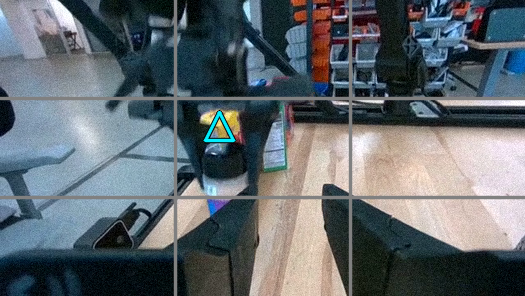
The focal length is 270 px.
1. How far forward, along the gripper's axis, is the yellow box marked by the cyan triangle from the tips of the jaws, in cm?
22.4
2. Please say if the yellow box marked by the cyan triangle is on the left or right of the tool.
left
